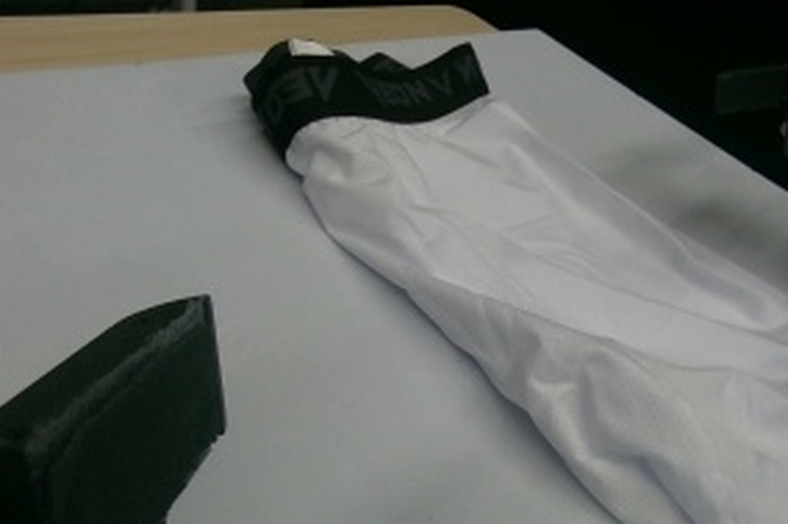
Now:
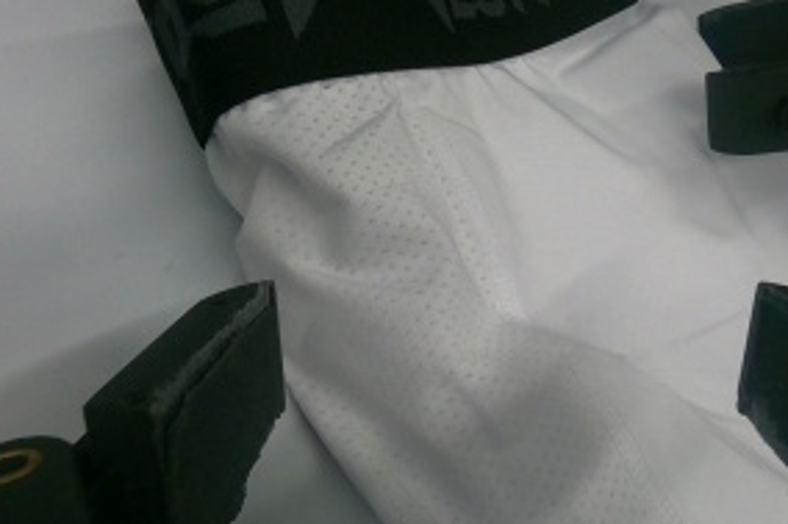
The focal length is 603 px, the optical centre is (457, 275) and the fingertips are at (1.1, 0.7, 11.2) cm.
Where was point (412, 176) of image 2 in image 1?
[375, 150]
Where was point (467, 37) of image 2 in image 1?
[393, 112]
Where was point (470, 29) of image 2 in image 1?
[394, 109]
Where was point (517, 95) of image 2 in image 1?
[422, 137]
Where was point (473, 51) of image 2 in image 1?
[397, 117]
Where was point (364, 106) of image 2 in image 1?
[353, 126]
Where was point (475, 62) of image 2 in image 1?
[399, 121]
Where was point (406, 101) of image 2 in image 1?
[369, 127]
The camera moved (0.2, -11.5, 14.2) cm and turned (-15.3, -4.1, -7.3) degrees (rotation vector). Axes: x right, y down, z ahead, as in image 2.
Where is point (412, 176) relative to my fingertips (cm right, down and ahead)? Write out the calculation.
In image 1: (375, 150)
Lens distortion: small
With the camera's turn undone = (375, 150) rotated by (15.3, 4.1, 7.3) degrees = (442, -38)
Parallax in y = -38 − 176 = -214 px
Pixels from centre = -38 − 275 = -313 px
Depth = (focal length × move down − pixels from centre × move ahead) ÷ parallax = (603 × (-11.5) − (-313) × 14.2) ÷ (-214) = (-6934.5 − (-4444.6)) ÷ (-214) = -2489.9 ÷ (-214) = 11.6 cm
Right of the camera = (x − centre x) × depth ÷ focal length = (412 − 457) × 11.6 ÷ 603 = -0.9 cm
Down from the camera = (y − centre y) × depth ÷ focal length = (176 − 275) × 11.6 ÷ 603 = -1.9 cm
Offset = (right, down, depth) − fingertips = (-0.9, -1.9, 11.6) − (1.1, 0.7, 11.2) = (-2.0, -2.6, 0.4) cm
Between the fingers? no
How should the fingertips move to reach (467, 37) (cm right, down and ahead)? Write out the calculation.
In image 1: (393, 112)
Lens distortion: small
With the camera's turn undone = (393, 112) rotated by (15.3, 4.1, 7.3) degrees = (466, -83)
Parallax in y = -83 − 37 = -120 px
Pixels from centre = -83 − 275 = -358 px
Depth = (focal length × move down − pixels from centre × move ahead) ÷ parallax = (603 × (-11.5) − (-358) × 14.2) ÷ (-120) = (-6934.5 − (-5083.6)) ÷ (-120) = -1850.9 ÷ (-120) = 15.4 cm
Right of the camera = (x − centre x) × depth ÷ focal length = (467 − 457) × 15.4 ÷ 603 = 0.3 cm
Down from the camera = (y − centre y) × depth ÷ focal length = (37 − 275) × 15.4 ÷ 603 = -6.1 cm
Offset = (right, down, depth) − fingertips = (0.3, -6.1, 15.4) − (1.1, 0.7, 11.2) = (-0.8, -6.8, 4.2) cm
Between the fingers? no
